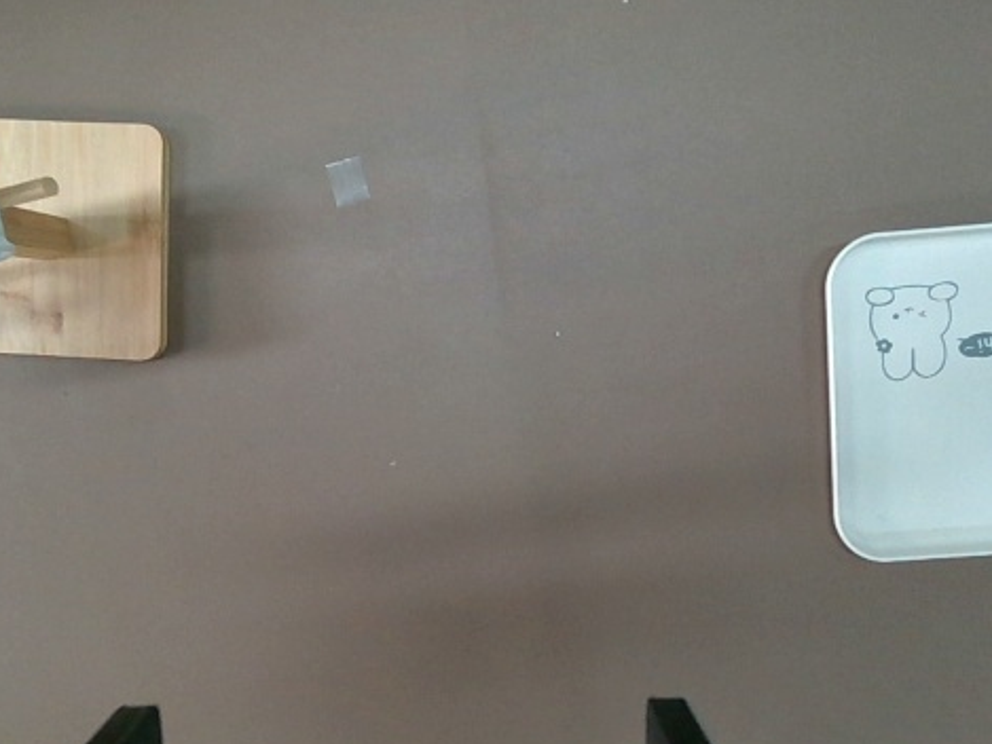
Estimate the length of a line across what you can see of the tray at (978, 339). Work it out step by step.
True size ≈ 21.9 cm
Edge pixels: (976, 226), (990, 553)
Size in pixels = √((990 - 976)² + (553 - 226)²) = 327 px
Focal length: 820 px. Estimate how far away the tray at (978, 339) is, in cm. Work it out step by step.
Distance from the camera = focal length × true size / size in pixels = 820 × 21.9 / 327 = 54.9 cm
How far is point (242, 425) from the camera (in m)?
0.58
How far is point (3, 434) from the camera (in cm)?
58.9
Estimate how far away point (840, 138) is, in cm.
53.1
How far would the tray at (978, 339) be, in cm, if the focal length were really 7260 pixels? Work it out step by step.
Distance from the camera = focal length × true size / size in pixels = 7260 × 21.9 / 327 = 486.2 cm
